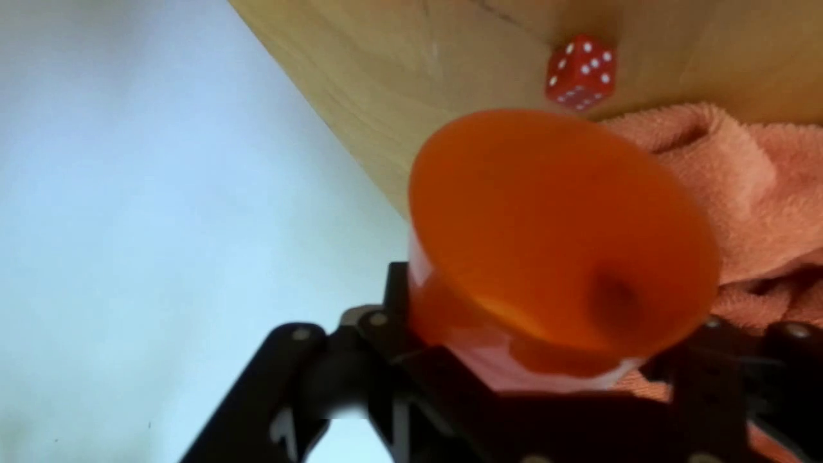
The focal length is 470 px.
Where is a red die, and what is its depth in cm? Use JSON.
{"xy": [584, 62], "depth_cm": 13.9}
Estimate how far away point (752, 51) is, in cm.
13.4
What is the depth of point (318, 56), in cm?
17.6
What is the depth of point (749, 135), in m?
0.157
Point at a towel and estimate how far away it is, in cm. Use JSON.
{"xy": [747, 166], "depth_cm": 15.7}
